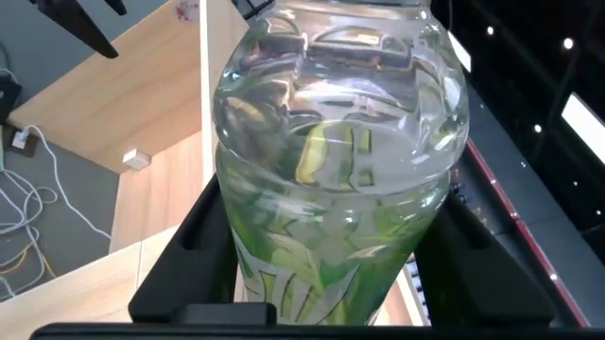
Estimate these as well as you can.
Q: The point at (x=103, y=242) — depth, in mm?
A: 1253
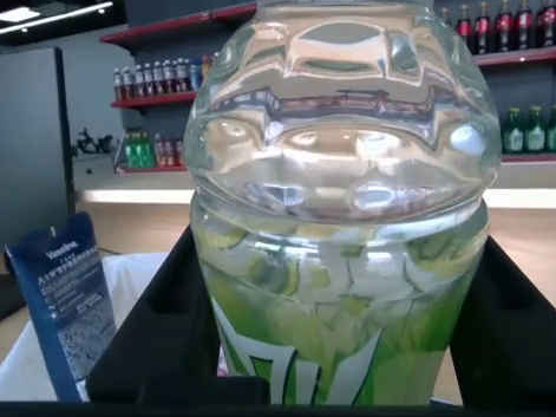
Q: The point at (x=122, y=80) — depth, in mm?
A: 2243
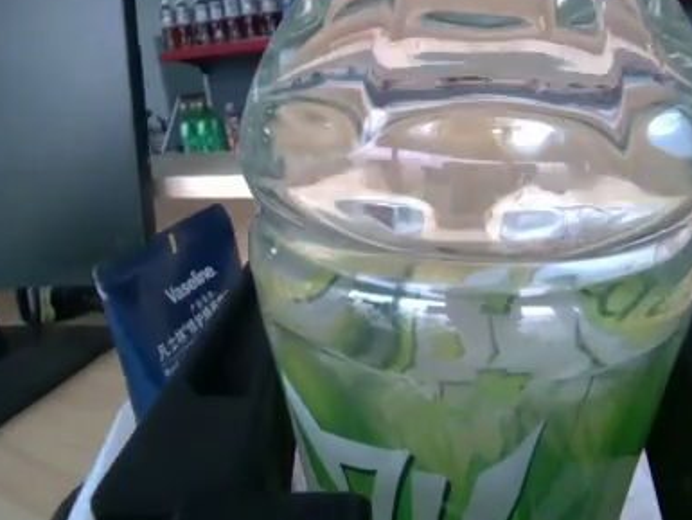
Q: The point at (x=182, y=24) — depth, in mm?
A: 2158
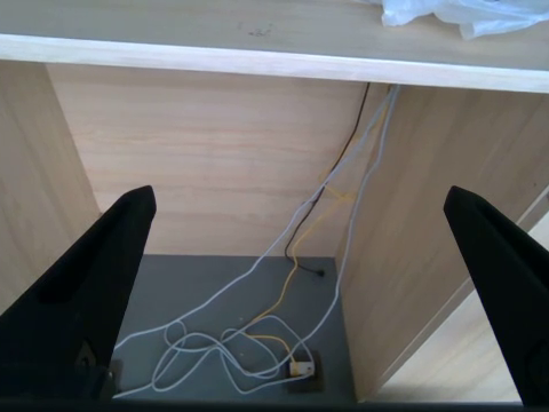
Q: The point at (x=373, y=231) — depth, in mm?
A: 931
